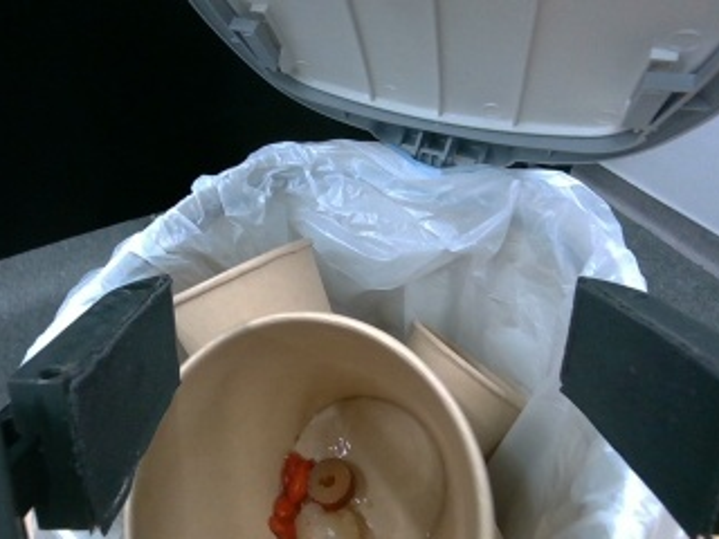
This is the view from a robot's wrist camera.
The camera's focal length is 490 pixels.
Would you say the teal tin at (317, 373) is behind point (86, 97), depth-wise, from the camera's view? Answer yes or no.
No teal tin in this image

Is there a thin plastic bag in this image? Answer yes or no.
Yes

